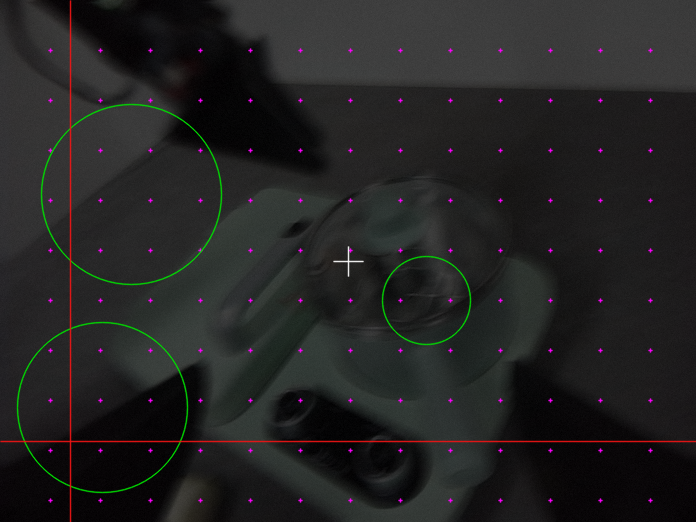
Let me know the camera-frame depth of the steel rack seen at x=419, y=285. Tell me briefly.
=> The steel rack seen at x=419, y=285 sits about 380 mm away.
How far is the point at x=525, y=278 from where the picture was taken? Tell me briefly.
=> 417 mm.
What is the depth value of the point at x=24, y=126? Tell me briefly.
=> Roughly 1307 mm from the viewpoint.
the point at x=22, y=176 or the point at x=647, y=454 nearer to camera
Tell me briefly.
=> The point at x=647, y=454 is in front.
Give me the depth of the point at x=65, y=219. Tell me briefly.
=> Depth: 840 mm.
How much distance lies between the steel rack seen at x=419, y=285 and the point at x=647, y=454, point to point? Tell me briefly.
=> About 302 mm apart.
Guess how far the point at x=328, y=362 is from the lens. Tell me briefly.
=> Estimated at 416 mm.
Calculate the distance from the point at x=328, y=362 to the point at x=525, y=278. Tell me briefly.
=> Straight line: 181 mm.
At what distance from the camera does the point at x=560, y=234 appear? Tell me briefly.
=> It's about 512 mm away.
